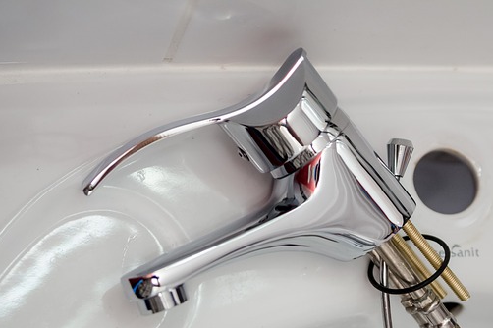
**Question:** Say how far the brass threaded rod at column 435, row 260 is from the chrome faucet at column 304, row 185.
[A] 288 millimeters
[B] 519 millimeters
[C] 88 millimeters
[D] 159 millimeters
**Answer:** [C] 88 millimeters

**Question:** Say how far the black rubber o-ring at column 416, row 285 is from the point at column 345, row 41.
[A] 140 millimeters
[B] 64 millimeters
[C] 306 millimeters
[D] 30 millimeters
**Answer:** [A] 140 millimeters

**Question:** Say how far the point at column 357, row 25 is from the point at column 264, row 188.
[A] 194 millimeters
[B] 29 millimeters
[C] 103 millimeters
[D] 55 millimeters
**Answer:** [C] 103 millimeters

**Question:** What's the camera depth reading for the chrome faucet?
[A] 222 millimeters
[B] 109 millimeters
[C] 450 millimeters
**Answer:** [C] 450 millimeters

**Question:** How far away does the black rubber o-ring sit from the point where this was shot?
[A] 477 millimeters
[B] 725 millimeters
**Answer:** [A] 477 millimeters

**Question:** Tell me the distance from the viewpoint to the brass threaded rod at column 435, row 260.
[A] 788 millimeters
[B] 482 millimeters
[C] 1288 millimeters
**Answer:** [B] 482 millimeters

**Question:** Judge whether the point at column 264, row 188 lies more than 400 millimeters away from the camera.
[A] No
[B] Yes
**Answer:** [B] Yes

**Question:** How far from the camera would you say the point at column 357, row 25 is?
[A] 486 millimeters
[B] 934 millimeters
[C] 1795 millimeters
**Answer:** [A] 486 millimeters

